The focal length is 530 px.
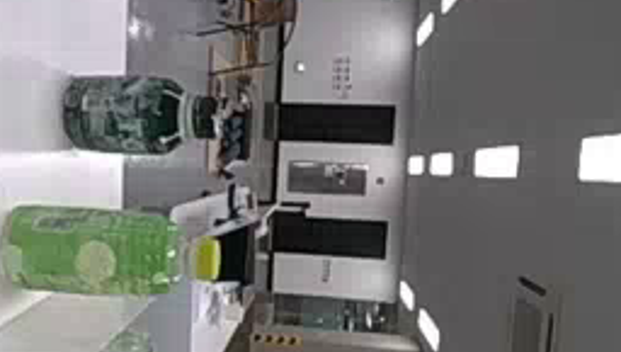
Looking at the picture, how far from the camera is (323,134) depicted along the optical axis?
25.310ft

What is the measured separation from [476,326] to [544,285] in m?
1.402

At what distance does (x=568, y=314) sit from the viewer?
11.891 feet

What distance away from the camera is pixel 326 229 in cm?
775.9

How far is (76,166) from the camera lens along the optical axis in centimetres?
45.5

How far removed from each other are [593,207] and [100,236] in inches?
145.28

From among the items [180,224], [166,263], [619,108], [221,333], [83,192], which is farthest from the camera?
[619,108]

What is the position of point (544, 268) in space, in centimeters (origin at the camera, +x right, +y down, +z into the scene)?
(168.3, 68.0, 404.5)

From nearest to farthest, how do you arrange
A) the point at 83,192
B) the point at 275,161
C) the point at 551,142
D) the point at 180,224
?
the point at 83,192, the point at 180,224, the point at 551,142, the point at 275,161

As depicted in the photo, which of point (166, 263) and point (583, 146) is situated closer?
point (166, 263)

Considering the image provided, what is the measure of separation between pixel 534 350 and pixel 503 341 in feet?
1.988

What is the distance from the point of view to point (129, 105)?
0.418m

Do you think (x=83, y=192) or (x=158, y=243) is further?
(x=83, y=192)

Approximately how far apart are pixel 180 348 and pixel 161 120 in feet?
0.933

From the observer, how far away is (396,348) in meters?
7.411

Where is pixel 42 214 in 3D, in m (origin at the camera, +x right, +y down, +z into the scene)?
(-0.188, 0.027, 0.346)

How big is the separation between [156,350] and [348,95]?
287.74 inches

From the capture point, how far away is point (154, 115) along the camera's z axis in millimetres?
420

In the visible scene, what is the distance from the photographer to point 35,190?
0.386 m

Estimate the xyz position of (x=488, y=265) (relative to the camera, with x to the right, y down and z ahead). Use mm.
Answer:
(1629, 842, 5090)

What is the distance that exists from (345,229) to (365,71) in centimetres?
226.5

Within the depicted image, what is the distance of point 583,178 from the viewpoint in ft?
11.565

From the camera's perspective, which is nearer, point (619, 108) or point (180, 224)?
point (180, 224)
